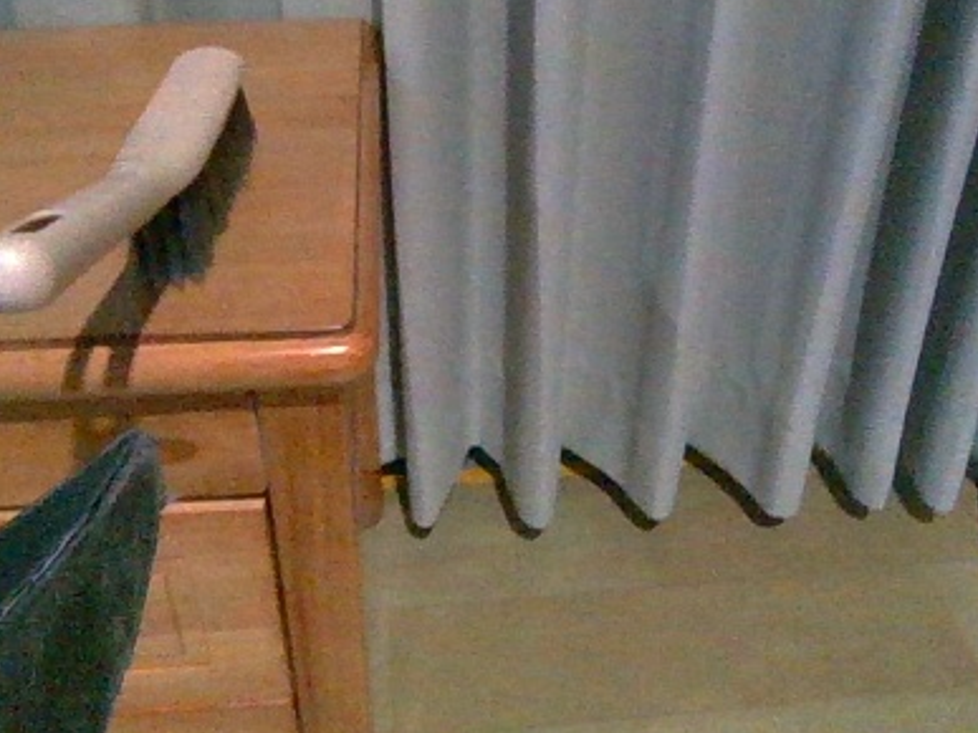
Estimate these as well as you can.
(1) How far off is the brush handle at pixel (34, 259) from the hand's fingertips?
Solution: My estimate: 23.6 cm.
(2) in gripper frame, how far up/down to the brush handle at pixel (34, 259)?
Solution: Shift 8.0 cm down.
